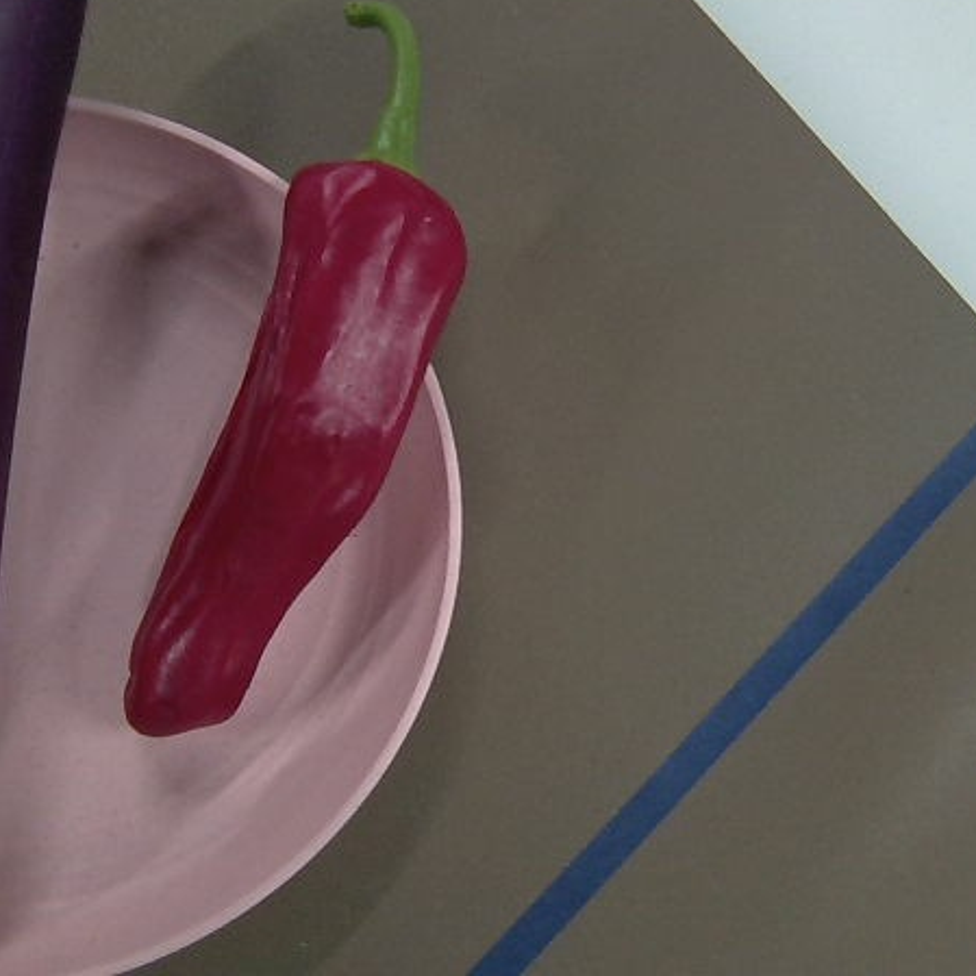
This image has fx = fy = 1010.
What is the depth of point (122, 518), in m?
0.252
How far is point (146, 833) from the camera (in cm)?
24.1
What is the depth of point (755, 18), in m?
0.421
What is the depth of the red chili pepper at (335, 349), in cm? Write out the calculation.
True size ≈ 15.1 cm
Endpoints: (210, 723), (416, 109)
Apparent size = √((416 - 210)² + (723 - 109)²) = 648 px
Depth = focal length × true size / apparent size = 1010 × 15.1 / 648 = 23.5 cm
